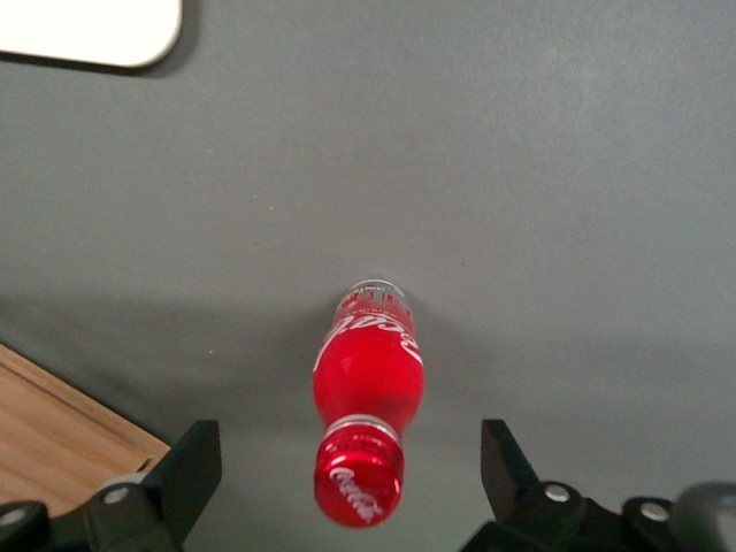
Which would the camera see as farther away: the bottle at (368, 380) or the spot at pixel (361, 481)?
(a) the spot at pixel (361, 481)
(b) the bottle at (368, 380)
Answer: b
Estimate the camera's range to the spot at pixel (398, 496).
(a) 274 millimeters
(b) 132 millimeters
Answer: b
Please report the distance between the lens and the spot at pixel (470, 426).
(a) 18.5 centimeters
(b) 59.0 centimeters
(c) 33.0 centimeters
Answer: c
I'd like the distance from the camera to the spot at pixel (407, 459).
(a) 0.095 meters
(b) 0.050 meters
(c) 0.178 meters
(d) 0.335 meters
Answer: d
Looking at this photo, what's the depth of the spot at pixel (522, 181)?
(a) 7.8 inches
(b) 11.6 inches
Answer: b
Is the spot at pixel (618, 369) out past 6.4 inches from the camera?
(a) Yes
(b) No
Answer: a
